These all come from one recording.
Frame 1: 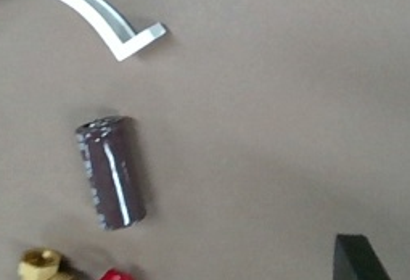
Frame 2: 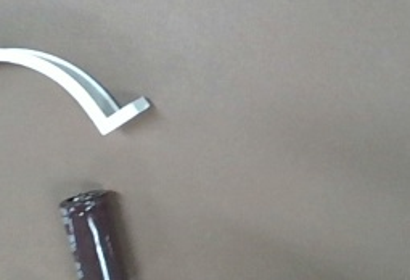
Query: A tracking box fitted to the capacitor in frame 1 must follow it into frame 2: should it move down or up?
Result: down
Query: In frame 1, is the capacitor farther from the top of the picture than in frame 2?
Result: no
